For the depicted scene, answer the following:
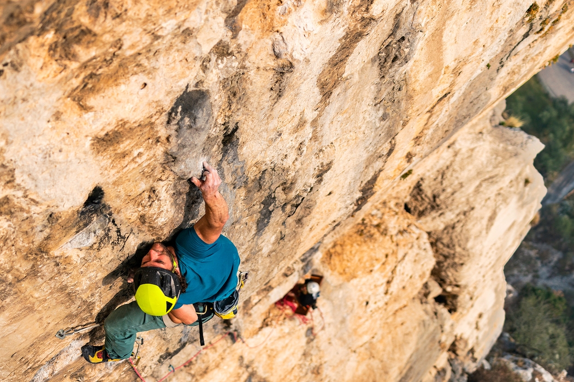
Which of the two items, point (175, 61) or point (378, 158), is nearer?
point (175, 61)

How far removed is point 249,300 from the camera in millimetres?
6250

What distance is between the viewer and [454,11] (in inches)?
159

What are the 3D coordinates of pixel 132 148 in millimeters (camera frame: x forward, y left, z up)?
(2699, 902, 246)

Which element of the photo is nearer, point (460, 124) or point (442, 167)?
point (460, 124)

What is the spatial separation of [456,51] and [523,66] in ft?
7.81

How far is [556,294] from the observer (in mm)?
18503

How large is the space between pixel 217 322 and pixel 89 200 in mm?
3502

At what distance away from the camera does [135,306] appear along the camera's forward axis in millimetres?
3647

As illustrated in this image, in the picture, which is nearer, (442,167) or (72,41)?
(72,41)

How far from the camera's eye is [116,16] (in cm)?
215

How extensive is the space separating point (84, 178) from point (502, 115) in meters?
9.57

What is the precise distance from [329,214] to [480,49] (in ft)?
8.27

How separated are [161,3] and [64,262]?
1.77 meters

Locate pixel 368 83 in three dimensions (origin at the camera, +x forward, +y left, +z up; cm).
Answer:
(401, -73, 96)

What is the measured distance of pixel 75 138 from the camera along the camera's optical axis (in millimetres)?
2401

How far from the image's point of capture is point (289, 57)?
300cm

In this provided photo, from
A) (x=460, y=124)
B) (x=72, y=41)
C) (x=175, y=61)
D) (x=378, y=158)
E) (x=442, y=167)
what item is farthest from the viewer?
(x=442, y=167)

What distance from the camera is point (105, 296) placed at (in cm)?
357

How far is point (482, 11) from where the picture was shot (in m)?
4.32

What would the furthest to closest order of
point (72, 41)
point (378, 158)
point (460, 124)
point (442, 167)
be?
1. point (442, 167)
2. point (460, 124)
3. point (378, 158)
4. point (72, 41)

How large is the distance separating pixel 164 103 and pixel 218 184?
83 cm

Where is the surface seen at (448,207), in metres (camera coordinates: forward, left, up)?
(7.87, -2.88, -0.30)
